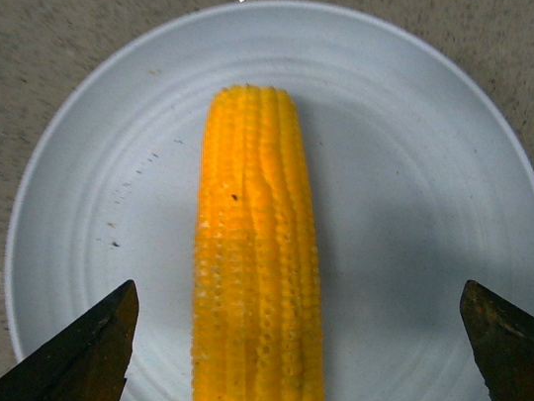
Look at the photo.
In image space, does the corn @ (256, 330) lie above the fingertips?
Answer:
No.
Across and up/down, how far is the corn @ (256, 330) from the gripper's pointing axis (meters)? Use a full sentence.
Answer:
Move the gripper 0.01 meters to the left and 0.03 meters down.
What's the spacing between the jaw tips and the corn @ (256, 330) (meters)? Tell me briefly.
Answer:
0.04 meters, roughly.
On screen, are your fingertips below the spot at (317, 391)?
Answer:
No.
